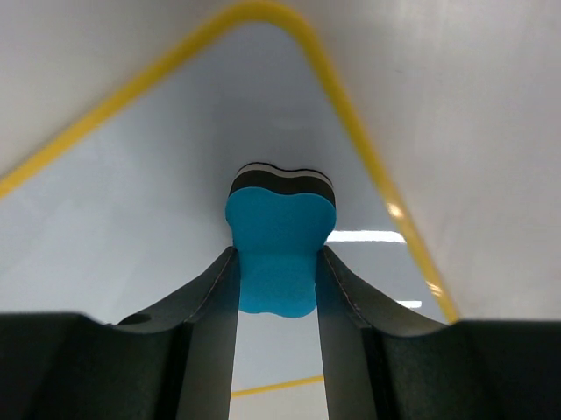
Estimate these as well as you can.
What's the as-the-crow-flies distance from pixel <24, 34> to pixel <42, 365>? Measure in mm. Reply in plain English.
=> It comes to 132 mm.
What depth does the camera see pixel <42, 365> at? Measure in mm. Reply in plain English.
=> 31 mm, roughly.
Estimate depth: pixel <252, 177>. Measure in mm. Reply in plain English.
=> The camera is 134 mm from pixel <252, 177>.
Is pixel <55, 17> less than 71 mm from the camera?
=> No.
